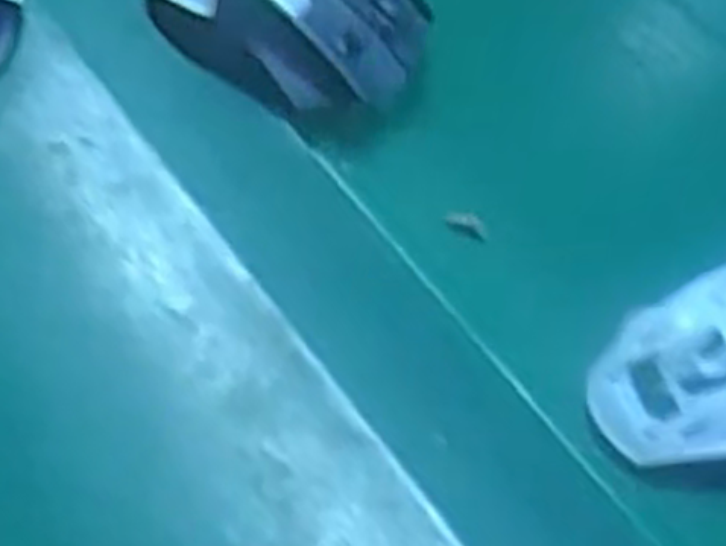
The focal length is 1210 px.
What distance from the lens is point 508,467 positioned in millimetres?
387

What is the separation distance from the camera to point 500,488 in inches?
15.05

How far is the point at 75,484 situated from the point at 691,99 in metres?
0.950

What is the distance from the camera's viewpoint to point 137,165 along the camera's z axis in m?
0.444

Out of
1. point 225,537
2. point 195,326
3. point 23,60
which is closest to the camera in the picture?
point 225,537

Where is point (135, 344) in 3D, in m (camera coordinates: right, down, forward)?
(-0.077, 0.024, 0.401)

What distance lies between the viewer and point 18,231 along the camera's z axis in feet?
1.396

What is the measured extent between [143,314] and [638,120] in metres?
0.943

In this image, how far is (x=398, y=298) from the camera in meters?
0.430

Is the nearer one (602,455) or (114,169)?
(602,455)

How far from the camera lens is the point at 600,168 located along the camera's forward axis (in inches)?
51.30

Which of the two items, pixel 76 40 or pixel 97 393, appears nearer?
pixel 97 393

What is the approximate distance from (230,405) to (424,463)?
0.213 feet

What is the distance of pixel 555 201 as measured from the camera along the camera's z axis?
1319 mm

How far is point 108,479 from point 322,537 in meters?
0.070

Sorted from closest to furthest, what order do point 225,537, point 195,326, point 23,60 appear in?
point 225,537, point 195,326, point 23,60

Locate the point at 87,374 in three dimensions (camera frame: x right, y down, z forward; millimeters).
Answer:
(-92, 34, 393)

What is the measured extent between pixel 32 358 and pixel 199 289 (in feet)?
0.202

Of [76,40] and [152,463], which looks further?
[76,40]

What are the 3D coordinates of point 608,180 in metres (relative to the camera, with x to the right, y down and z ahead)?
(0.252, -0.094, 1.293)

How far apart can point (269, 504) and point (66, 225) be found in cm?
13.2

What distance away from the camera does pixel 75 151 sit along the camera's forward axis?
1.458 ft

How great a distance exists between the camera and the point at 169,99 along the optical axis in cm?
46.4
